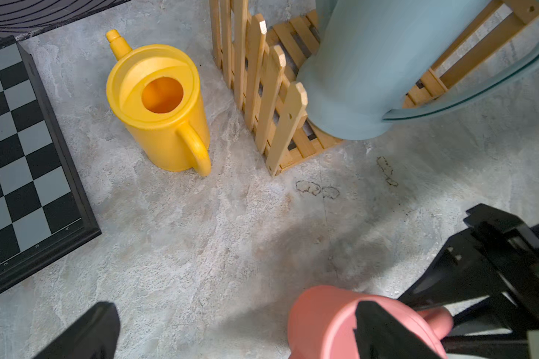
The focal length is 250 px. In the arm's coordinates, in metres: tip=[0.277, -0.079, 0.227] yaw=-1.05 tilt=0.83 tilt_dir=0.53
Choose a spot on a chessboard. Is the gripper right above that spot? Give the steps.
Chessboard: pixel (11, 216)
Where the gripper would land: (237, 285)
Offset right in the picture ≈ -0.264 m
Offset up in the picture ≈ 0.073 m
Picture right, in the arm's axes = (cos(yaw), sin(yaw)) = (cos(-1.05), sin(-1.05)) = (0.498, -0.867)
Picture up, in the arm's axes = (-sin(yaw), cos(yaw)) = (0.867, 0.498)
Move = offset right · picture right + offset up · picture up = -0.264 · (0.498, -0.867) + 0.073 · (0.867, 0.498) = (-0.068, 0.265) m
New position = tip + move = (0.277, -0.079) + (-0.068, 0.265) = (0.209, 0.186) m
Distance to move = √((-0.068)² + 0.265²) = 0.274 m
Lined up (within 0.02 m)? 0.274 ≥ 0.02, so no
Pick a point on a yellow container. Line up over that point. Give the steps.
Yellow container: pixel (154, 99)
Where the gripper would land: (237, 285)
Offset right in the picture ≈ -0.087 m
Offset up in the picture ≈ 0.178 m
Picture right, in the arm's axes = (cos(yaw), sin(yaw)) = (cos(-1.05), sin(-1.05)) = (0.498, -0.867)
Picture up, in the arm's axes = (-sin(yaw), cos(yaw)) = (0.867, 0.498)
Move = offset right · picture right + offset up · picture up = -0.087 · (0.498, -0.867) + 0.178 · (0.867, 0.498) = (0.111, 0.164) m
New position = tip + move = (0.277, -0.079) + (0.111, 0.164) = (0.388, 0.085) m
Distance to move = √(0.111² + 0.164²) = 0.198 m
Lined up before moving (within 0.02 m)? 0.198 ≥ 0.02, so no
